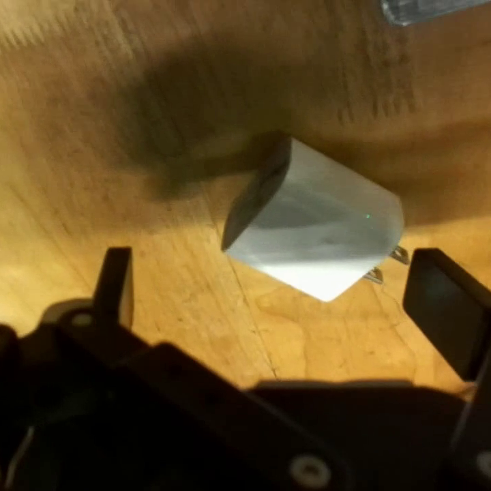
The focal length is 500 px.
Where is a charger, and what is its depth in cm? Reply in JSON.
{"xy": [314, 227], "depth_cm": 15.1}
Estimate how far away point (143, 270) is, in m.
0.23
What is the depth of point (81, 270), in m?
0.24
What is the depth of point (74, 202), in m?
0.21
